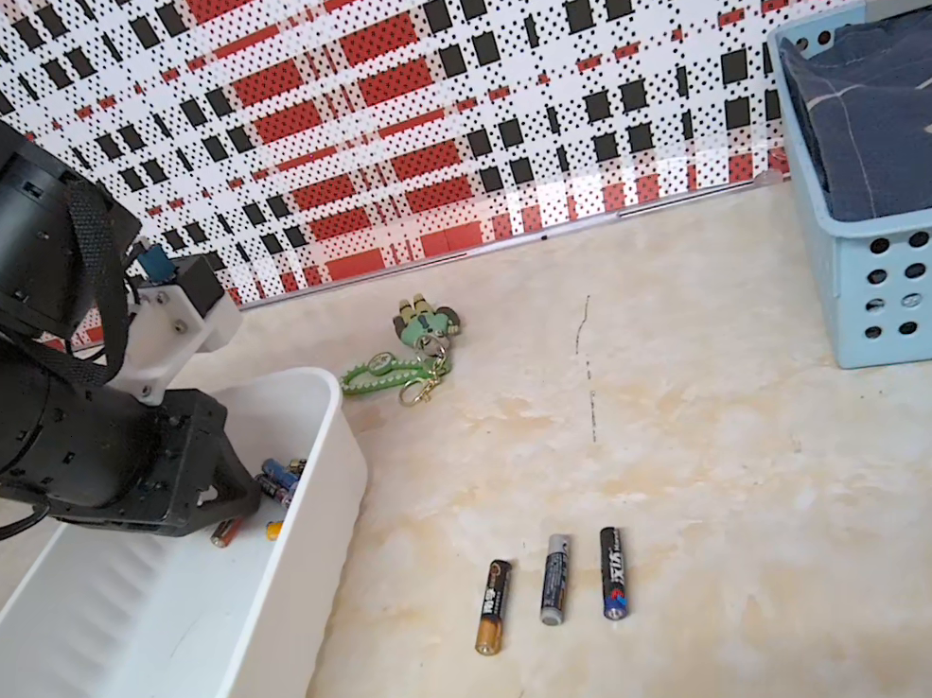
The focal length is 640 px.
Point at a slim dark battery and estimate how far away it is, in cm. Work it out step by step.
Location: (607, 535)
Endpoints: (609, 527), (616, 619)
Size in the image = √((616 - 609)² + (619 - 527)²) = 92 px
True size ≈ 4.2 cm
Distance from the camera = focal length · true size / size in the image = 640 · 4.2 / 92 = 29.2 cm
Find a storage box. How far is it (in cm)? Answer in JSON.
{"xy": [917, 287], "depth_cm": 29.1}
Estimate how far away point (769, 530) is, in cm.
28.5
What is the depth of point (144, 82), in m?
0.598
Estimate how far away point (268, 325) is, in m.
0.615
